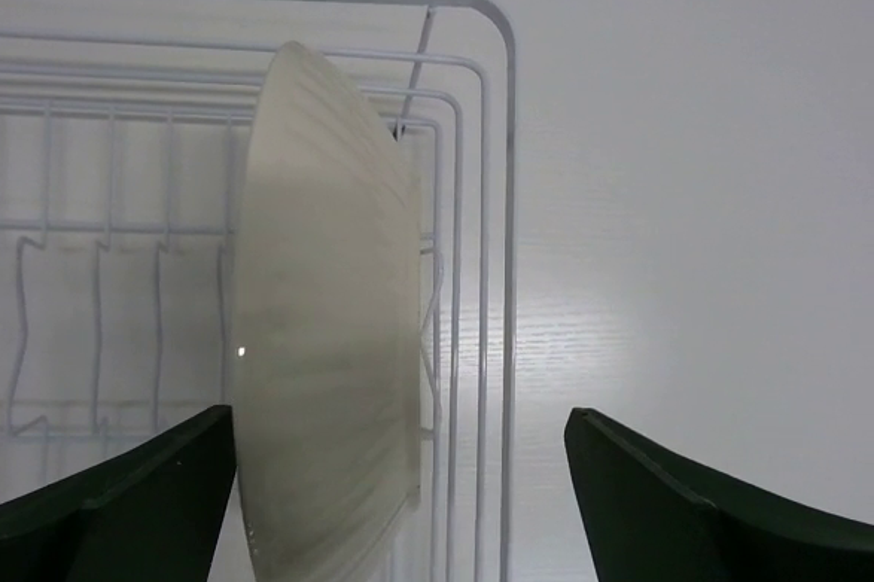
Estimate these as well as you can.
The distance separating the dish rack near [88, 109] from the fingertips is 11.2in.
